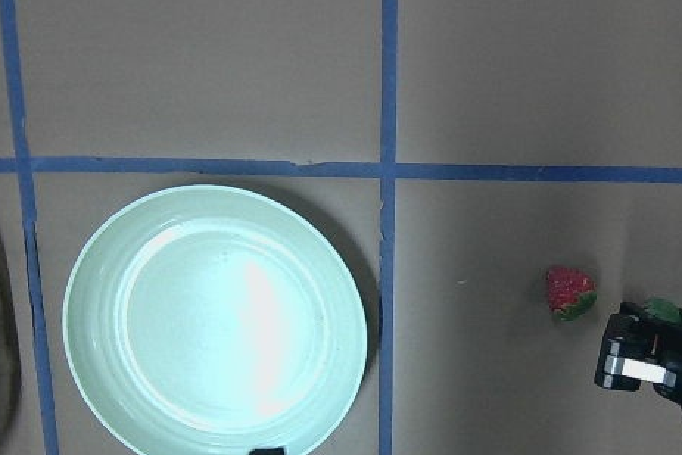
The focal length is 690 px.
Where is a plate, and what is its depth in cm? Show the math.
Pixel: (214, 321)
Edge pixels: (70, 365), (359, 293)
Apparent size = √((359 − 70)² + (365 − 293)²) = 298 px
Real size ≈ 19.9 cm
Depth = focal length × real size ÷ apparent size = 690 × 19.9 ÷ 298 = 46.1 cm
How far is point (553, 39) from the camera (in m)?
0.429
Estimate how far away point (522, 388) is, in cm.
47.8
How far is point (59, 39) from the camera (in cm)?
43.0
